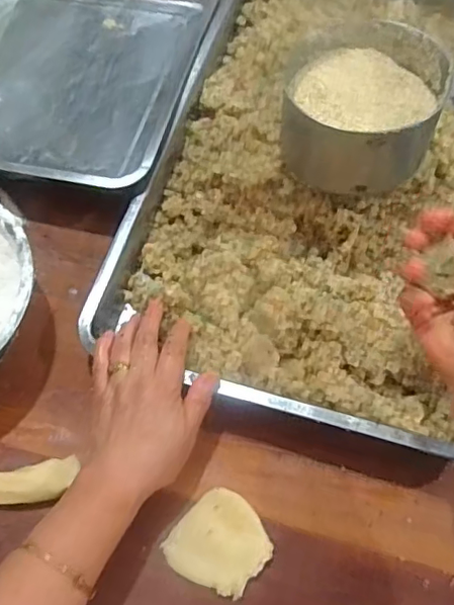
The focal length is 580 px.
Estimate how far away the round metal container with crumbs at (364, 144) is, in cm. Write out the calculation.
Edges: (369, 25), (368, 196)
Actual size ≈ 15.6 cm
Size in pixels = √((369 - 368)² + (196 - 25)²) = 171 px
Depth = focal length × actual size / size in pixels = 580 × 15.6 / 171 = 52.9 cm
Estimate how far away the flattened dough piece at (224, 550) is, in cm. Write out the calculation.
Edges: (251, 505), (187, 581)
Actual size ≈ 8.3 cm
Size in pixels = √((251 - 187)² + (581 - 505)²) = 99 px
Depth = focal length × actual size / size in pixels = 580 × 8.3 / 99 = 48.6 cm
